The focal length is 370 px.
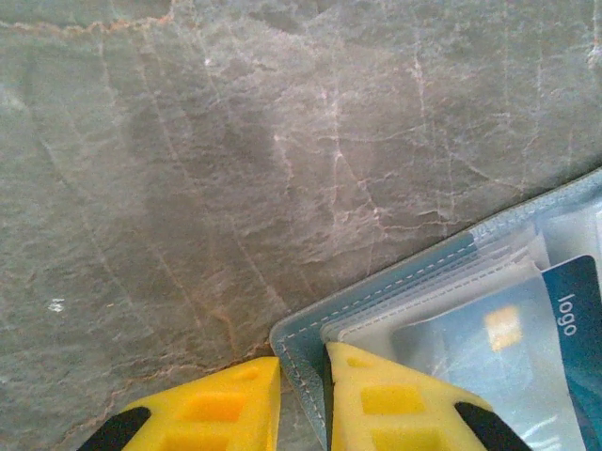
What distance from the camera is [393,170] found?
0.09 metres

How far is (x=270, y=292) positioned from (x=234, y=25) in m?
0.06

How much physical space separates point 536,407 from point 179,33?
0.13 meters

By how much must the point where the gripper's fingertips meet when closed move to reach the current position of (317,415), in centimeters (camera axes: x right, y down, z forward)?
(0.5, 1.7, 0.7)

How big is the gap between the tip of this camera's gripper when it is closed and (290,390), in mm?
10

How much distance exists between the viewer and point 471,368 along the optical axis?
0.321 ft

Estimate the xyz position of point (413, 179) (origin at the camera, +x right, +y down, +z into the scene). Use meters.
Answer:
(0.029, -0.011, 0.091)

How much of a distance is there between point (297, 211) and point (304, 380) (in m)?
0.04

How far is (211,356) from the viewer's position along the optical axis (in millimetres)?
90

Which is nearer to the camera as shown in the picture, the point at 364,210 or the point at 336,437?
the point at 336,437

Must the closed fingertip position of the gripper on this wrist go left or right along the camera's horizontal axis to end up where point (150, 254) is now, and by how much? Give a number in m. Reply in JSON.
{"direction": "left", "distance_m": 0.033}

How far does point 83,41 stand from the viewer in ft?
0.23

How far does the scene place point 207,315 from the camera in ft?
0.28

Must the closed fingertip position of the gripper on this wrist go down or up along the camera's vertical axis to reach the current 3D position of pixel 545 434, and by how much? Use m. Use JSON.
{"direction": "down", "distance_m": 0.027}

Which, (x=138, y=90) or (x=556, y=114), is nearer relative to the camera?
(x=138, y=90)

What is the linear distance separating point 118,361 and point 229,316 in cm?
2.7

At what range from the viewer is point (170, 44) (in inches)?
2.85

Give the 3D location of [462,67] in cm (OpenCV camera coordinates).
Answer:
(4.0, -3.8, 8.8)

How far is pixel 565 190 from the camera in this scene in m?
0.10

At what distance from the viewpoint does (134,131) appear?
0.07 meters

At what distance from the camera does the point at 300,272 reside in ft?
0.29

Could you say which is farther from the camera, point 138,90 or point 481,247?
point 481,247

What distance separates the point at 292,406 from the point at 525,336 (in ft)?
0.21

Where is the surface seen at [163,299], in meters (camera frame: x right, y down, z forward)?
(-0.030, 0.017, 0.084)

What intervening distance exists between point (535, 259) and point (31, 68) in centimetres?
12.2
